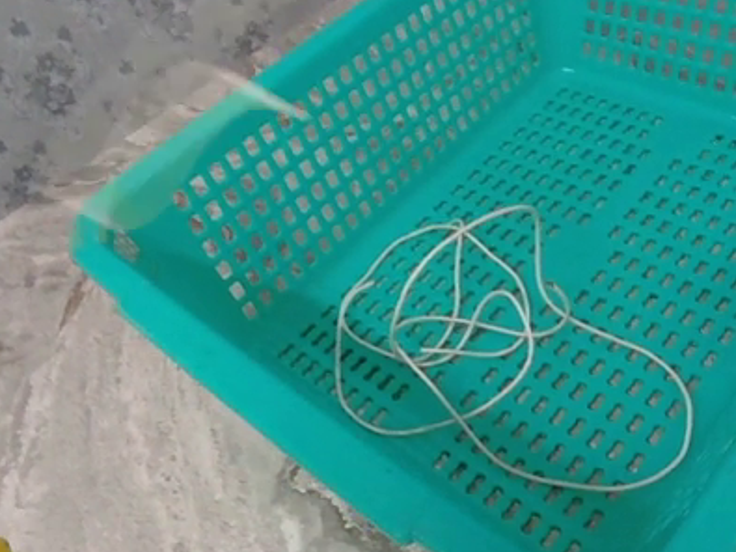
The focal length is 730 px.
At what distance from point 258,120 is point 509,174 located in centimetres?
15.2

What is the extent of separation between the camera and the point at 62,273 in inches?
17.26

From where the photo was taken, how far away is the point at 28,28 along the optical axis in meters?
0.516

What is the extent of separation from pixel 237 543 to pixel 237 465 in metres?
0.037

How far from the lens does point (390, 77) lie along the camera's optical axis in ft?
1.257

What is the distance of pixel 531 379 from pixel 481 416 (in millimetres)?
28

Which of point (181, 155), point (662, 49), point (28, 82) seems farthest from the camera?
point (28, 82)

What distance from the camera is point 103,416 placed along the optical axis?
359 millimetres

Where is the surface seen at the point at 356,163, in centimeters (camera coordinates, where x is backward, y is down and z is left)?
(-38.4, -5.9, 0.6)

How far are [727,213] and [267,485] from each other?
0.258 m

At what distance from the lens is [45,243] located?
462 millimetres

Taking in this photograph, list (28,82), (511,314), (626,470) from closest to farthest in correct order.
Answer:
(626,470) → (511,314) → (28,82)

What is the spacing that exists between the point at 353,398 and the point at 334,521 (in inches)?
2.25

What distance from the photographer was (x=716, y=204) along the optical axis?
1.200 feet

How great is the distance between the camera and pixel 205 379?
0.226 meters

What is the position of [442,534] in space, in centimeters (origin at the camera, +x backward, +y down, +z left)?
(-16.9, 6.1, -1.7)

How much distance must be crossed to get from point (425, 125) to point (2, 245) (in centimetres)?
28.3

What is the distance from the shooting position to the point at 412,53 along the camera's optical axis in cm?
39.0

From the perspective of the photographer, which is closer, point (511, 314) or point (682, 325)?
point (682, 325)

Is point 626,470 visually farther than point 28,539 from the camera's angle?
No

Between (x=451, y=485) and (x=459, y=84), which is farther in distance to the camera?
(x=459, y=84)

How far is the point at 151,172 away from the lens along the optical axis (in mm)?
311

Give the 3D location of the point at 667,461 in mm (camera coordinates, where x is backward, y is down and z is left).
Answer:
(-281, 72, -117)
